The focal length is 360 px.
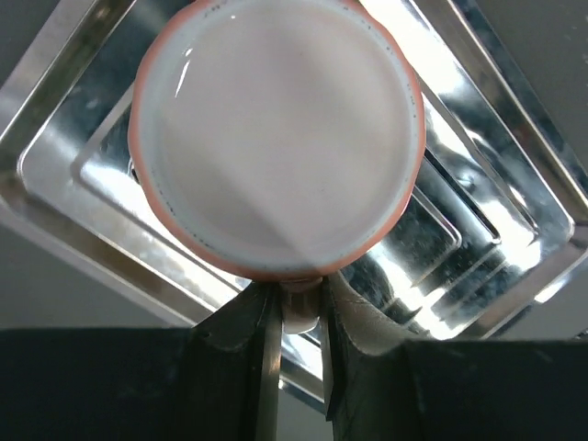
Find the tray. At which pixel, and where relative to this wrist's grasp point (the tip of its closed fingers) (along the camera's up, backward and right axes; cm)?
[514, 231], offset (1.2, -10.8, 15.6)

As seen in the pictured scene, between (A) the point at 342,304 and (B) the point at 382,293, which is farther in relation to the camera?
(B) the point at 382,293

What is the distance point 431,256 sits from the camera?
0.257 metres

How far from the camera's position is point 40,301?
0.755 feet

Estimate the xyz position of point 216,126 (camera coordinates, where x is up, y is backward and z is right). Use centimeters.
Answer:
(2.2, -8.4, -1.9)

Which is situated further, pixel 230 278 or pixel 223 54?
pixel 230 278

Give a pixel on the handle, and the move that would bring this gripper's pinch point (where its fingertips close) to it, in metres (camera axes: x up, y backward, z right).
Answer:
[302, 311], offset (-0.012, 0.026, 0.000)

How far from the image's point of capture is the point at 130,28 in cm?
17.7

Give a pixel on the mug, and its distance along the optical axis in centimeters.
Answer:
[277, 138], 8.5 centimeters

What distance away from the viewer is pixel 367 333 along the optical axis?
2.94 inches

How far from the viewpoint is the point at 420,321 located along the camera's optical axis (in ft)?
0.919

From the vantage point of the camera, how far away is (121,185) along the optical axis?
0.679 feet

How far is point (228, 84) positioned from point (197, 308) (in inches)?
7.57

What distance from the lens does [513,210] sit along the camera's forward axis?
25.0cm

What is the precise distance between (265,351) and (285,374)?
0.229 m

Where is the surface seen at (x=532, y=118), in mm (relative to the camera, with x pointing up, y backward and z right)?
(63, -217, 143)

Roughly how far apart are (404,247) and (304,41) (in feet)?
0.630

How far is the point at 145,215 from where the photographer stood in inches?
8.49

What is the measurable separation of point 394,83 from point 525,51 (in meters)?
0.178

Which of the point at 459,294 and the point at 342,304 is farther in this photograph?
the point at 459,294
